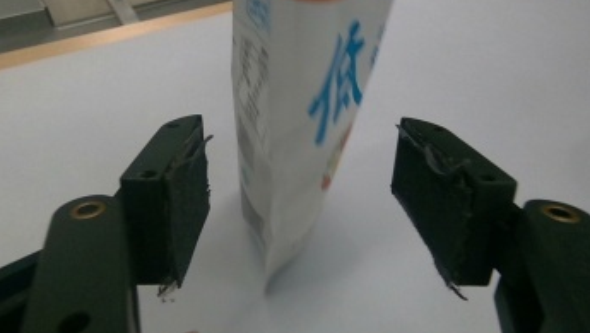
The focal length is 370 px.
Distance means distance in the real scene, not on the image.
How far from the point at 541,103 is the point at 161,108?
0.311 meters

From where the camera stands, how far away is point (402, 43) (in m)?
0.357

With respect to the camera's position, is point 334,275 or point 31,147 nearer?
point 334,275

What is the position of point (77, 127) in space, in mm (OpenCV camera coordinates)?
(-150, -27, 247)

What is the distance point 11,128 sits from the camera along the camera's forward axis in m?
0.239

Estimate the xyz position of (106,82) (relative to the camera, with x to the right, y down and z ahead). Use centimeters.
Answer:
(-14.6, -6.5, 27.9)

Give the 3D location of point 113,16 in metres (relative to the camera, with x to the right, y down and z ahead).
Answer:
(-0.751, -0.623, 1.474)

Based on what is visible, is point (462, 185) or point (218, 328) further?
point (218, 328)

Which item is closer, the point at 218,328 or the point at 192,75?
the point at 218,328

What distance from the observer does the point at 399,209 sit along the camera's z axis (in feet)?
0.771

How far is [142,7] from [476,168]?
1761mm

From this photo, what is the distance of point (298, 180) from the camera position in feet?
0.463

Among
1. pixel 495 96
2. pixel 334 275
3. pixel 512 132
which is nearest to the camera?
pixel 334 275

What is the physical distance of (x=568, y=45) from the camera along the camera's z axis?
38.6 cm

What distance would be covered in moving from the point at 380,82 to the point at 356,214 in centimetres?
13.6

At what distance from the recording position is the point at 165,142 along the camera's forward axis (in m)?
0.086

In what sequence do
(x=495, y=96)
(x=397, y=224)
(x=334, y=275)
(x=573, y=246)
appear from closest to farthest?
1. (x=573, y=246)
2. (x=334, y=275)
3. (x=397, y=224)
4. (x=495, y=96)

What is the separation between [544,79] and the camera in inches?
13.48

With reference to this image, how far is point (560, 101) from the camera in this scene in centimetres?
32.4

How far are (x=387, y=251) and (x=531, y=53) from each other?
0.929ft

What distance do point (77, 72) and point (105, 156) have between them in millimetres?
97

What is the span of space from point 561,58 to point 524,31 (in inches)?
1.99

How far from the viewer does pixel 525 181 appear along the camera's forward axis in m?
0.262
